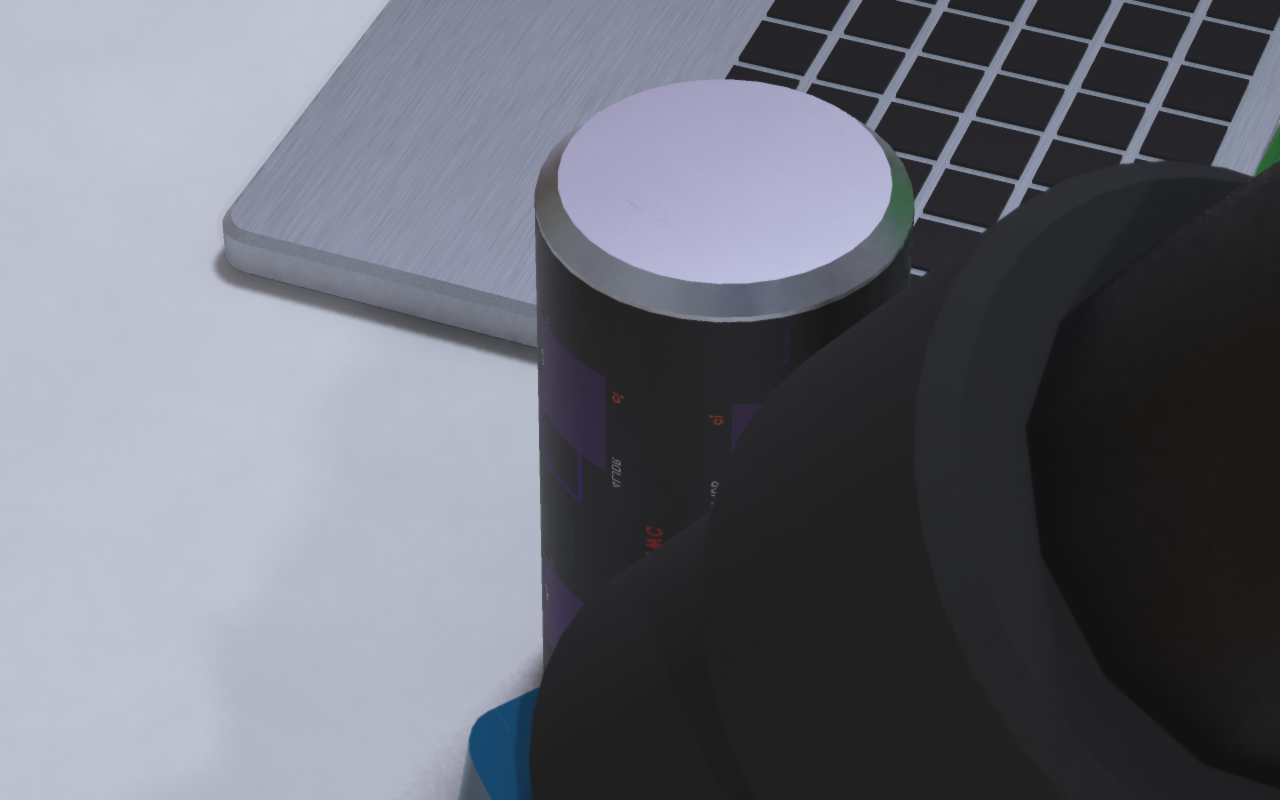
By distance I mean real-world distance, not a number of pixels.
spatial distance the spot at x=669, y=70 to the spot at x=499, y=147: 0.05 m.
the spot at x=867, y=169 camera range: 0.66 m.
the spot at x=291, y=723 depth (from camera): 0.73 m.
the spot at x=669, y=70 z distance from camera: 0.87 m.
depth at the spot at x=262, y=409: 0.80 m.
